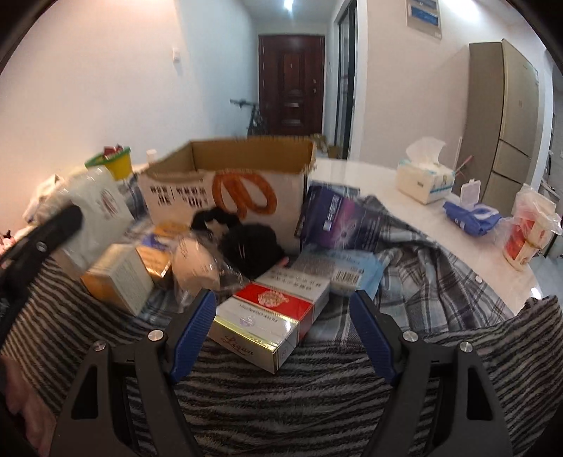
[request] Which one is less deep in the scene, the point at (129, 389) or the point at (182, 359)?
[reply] point at (182, 359)
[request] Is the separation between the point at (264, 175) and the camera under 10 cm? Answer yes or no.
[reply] No
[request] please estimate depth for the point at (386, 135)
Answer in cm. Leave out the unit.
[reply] 134.8
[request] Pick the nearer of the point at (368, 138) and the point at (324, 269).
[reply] point at (324, 269)
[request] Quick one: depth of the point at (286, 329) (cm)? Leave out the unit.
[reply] 12.2
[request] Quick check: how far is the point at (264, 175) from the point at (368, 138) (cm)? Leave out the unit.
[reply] 152.1
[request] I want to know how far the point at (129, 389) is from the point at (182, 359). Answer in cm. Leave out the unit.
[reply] 10.0
